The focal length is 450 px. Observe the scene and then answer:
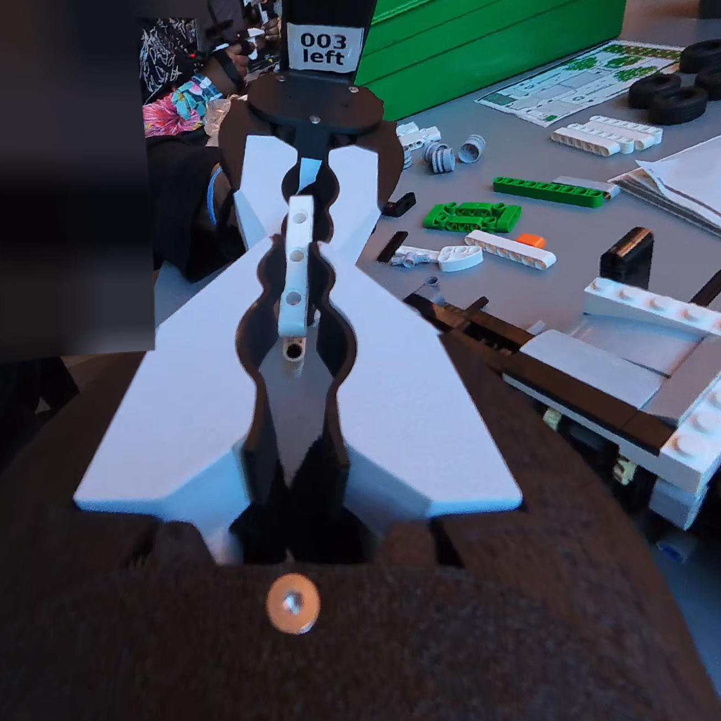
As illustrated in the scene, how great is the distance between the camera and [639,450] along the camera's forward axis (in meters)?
0.120

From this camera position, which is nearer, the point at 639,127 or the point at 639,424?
the point at 639,424

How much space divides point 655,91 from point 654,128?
3.4 centimetres

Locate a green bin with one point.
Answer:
(519,3)

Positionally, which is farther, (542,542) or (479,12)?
(479,12)

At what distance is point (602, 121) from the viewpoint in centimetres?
32.8

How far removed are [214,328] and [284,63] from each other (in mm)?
211

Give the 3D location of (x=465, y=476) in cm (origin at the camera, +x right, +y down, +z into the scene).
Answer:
(1.5, 1.6, 7.3)

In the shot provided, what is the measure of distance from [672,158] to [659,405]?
245 mm

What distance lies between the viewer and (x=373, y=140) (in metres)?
0.215

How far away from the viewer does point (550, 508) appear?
0.071 m

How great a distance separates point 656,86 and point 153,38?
40.22 inches

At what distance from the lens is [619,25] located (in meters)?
0.436

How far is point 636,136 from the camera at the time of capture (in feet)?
0.991

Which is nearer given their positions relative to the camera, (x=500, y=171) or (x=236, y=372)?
(x=236, y=372)

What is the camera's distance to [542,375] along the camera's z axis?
0.135 metres

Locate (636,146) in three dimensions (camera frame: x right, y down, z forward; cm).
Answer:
(17.8, -14.5, 30.4)

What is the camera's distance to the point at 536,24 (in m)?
0.417
